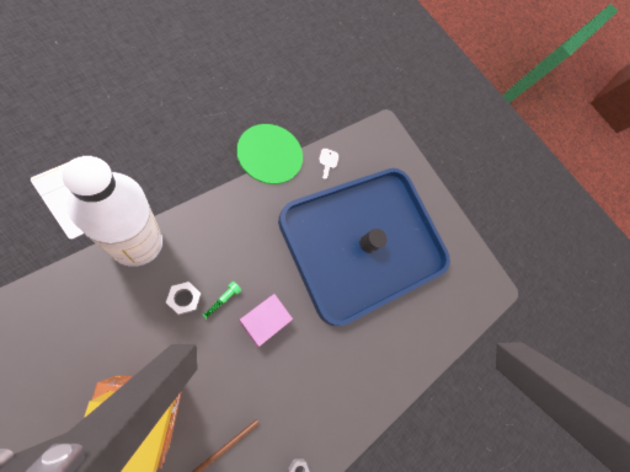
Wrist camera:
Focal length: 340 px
### Say which is more distant from the camera: the tray seen at (340,256) or the block seen at (265,320).
the tray

### Between the bolt seen at (223,299) and the tray seen at (340,256), what's the distance, in inches?
6 in

### Distance of the nut seen at (176,291) from the lens, in inches?
15 in

